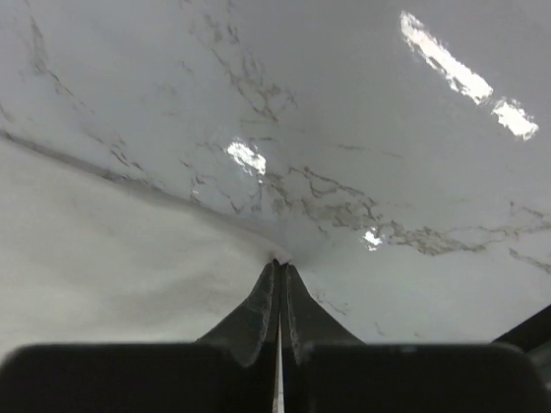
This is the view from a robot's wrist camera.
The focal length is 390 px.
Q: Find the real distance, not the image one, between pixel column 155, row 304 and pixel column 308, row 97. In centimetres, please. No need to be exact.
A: 12cm
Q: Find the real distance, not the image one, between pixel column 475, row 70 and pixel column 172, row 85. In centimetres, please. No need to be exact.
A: 9cm
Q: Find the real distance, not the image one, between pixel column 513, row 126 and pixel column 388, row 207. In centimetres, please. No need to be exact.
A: 5cm
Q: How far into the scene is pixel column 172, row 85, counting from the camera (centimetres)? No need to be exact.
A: 13cm
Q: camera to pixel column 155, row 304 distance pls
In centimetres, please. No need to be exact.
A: 18cm
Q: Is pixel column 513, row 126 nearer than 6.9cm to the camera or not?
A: no
